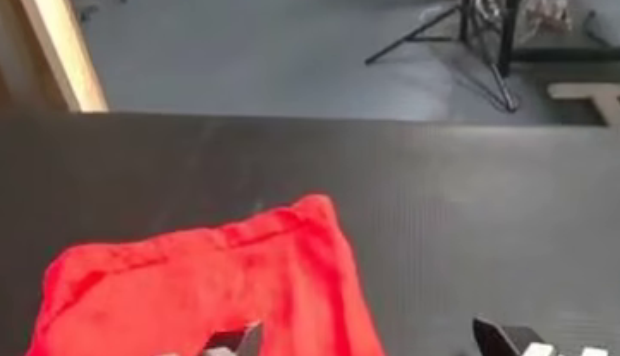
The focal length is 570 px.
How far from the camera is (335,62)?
2.29m

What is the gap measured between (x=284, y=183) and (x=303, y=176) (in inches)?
0.48

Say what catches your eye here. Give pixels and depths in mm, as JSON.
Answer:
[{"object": "sleeve", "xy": [203, 305], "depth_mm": 252}]

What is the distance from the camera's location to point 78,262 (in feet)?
0.88

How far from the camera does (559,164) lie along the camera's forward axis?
31.6 cm

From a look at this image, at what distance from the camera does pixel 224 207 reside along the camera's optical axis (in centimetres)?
31.1

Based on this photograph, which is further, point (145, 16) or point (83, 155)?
point (145, 16)

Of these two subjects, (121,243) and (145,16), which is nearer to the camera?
(121,243)

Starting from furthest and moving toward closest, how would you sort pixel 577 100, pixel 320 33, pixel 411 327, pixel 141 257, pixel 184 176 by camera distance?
pixel 320 33 → pixel 577 100 → pixel 184 176 → pixel 141 257 → pixel 411 327

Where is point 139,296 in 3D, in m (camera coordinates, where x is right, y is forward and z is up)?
(-0.076, 0.257, -0.053)

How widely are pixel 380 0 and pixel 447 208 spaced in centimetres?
267.6

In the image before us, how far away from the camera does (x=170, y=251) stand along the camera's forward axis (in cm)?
27.7

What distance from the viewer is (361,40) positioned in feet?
8.03

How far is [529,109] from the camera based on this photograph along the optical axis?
1826 mm

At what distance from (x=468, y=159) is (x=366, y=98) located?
1.73 m

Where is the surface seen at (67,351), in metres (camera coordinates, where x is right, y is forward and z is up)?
(-0.097, 0.229, -0.070)

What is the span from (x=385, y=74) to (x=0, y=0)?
1.42m

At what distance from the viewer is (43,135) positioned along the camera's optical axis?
38.9 cm
